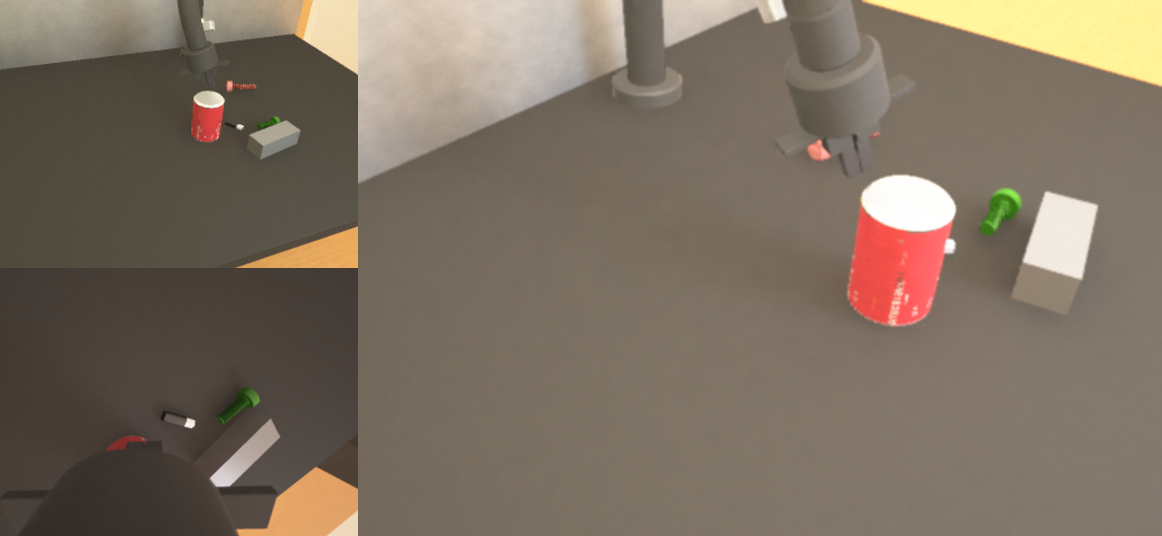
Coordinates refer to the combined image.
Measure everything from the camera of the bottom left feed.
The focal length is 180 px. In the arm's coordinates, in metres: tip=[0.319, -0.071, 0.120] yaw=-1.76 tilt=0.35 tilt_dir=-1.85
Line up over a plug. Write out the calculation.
Plug: at (177, 419)
Spot straight below the gripper: (122, 409)
Error right in the picture ≈ 0.070 m
Error up in the picture ≈ -0.020 m
Picture right, in the arm's axes = (cos(yaw), sin(yaw)) = (cos(-1.76), sin(-1.76)) = (-0.188, -0.982)
Picture up, in the arm's axes = (-sin(yaw), cos(yaw)) = (0.982, -0.188)
Move = error right · picture right + error up · picture up = 0.070 · (-0.188, -0.982) + (-0.020) · (0.982, -0.188) = (-0.033, -0.065) m
New position = tip + move = (0.319, -0.071) + (-0.033, -0.065) = (0.286, -0.136) m
Distance to move = √((-0.033)² + (-0.065)²) = 0.073 m
Already lined up (within 0.02 m)? 0.073 ≥ 0.02, so no
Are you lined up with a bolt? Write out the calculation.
Bolt: at (243, 400)
Spot straight below the gripper: (122, 409)
Error right in the picture ≈ 0.172 m
Error up in the picture ≈ -0.005 m (measured in the arm's xy plane; from this camera angle, the point appears above the landing spot)
Picture right, in the arm's axes = (cos(yaw), sin(yaw)) = (cos(-1.76), sin(-1.76)) = (-0.188, -0.982)
Picture up, in the arm's axes = (-sin(yaw), cos(yaw)) = (0.982, -0.188)
Move = error right · picture right + error up · picture up = 0.172 · (-0.188, -0.982) + (-0.005) · (0.982, -0.188) = (-0.037, -0.168) m
New position = tip + move = (0.319, -0.071) + (-0.037, -0.168) = (0.282, -0.239) m
Distance to move = √((-0.037)² + (-0.168)²) = 0.172 m
Lined up (within 0.02 m)? 0.172 ≥ 0.02, so no
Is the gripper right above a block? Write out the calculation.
Block: at (237, 448)
Spot straight below the gripper: (122, 409)
Error right in the picture ≈ 0.156 m
Error up in the picture ≈ -0.071 m
Picture right, in the arm's axes = (cos(yaw), sin(yaw)) = (cos(-1.76), sin(-1.76)) = (-0.188, -0.982)
Picture up, in the arm's axes = (-sin(yaw), cos(yaw)) = (0.982, -0.188)
Move = error right · picture right + error up · picture up = 0.156 · (-0.188, -0.982) + (-0.071) · (0.982, -0.188) = (-0.099, -0.140) m
New position = tip + move = (0.319, -0.071) + (-0.099, -0.140) = (0.220, -0.211) m
Distance to move = √((-0.099)² + (-0.140)²) = 0.171 m
Lined up (within 0.02 m)? 0.171 ≥ 0.02, so no
